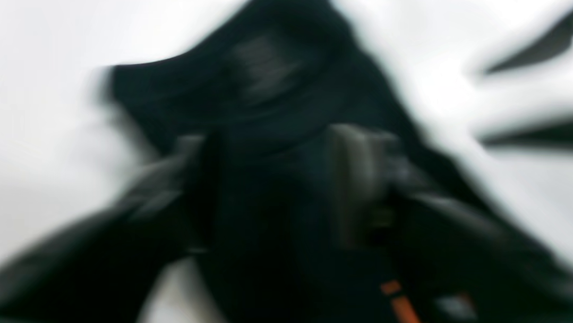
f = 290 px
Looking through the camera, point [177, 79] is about 0.176 meters away.
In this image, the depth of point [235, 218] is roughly 0.163 meters.
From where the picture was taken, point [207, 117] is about 0.171 meters away.
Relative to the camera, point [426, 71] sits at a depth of 0.184 meters.
